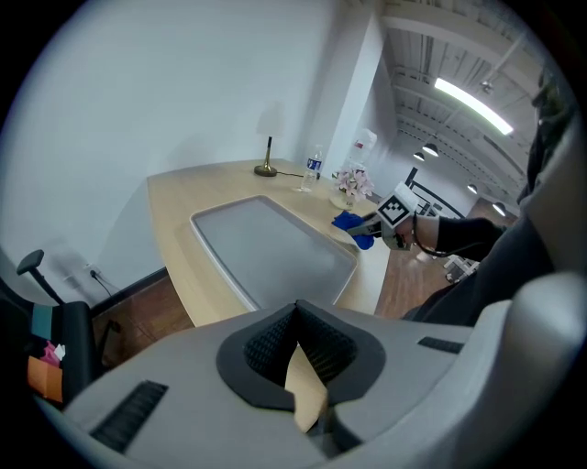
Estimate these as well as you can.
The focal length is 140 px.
Query: How far into the scene is the point at column 411, row 195, counting from the camera? Answer in cm.
Result: 25.6 cm
Query: Next, the distance between the point at column 411, row 195 and the point at column 175, row 279. Answer in cm.
Result: 52.7 cm
Query: Would the point at column 321, row 217 be farther from the viewpoint than the point at column 195, row 247?
Result: Yes
Query: Which is farther out, the point at column 200, row 155 or the point at column 175, row 279?
Result: The point at column 200, row 155
Query: Range to the point at column 282, row 257? Answer in cm.
Result: 30.8 cm
Query: depth of the point at column 197, row 263
Answer in cm.
Result: 25.1 cm
Query: Estimate the real-world distance between the point at column 195, row 247 and the point at column 282, row 257. Answer in cm.
Result: 20.3 cm
